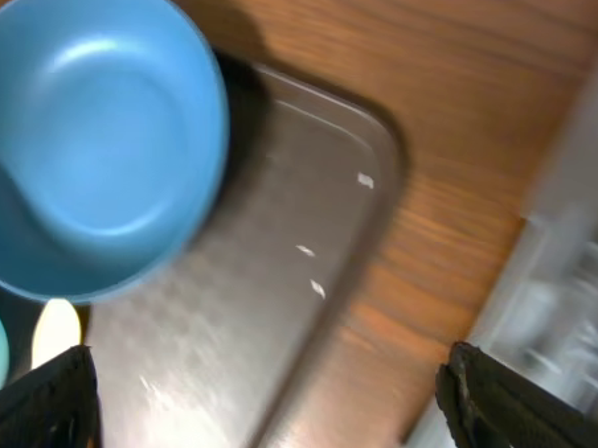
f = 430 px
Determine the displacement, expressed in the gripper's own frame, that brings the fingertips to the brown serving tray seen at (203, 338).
1.6in left, 4.6in down and 6.2in forward
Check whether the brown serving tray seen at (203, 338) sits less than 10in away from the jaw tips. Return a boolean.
True
